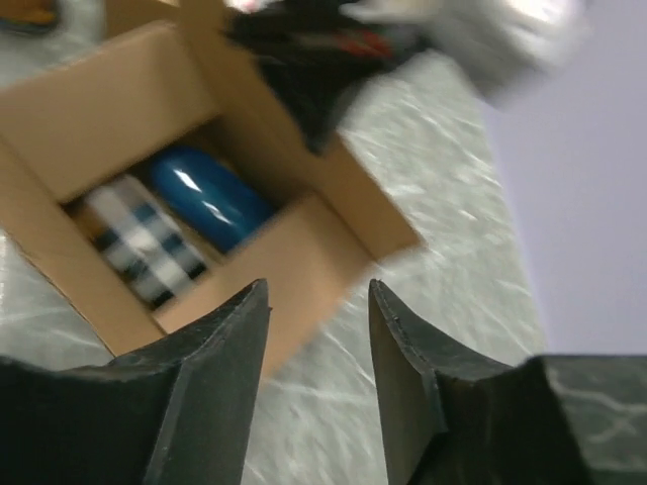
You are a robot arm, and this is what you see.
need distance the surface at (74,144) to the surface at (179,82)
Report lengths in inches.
3.8 inches.
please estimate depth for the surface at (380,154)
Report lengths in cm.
54.6 centimetres.
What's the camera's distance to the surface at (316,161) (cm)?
29.5 centimetres.
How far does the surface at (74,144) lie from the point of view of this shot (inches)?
11.4 inches.
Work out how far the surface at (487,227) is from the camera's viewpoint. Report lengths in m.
0.600 metres.
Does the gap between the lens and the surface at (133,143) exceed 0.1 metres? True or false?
True.
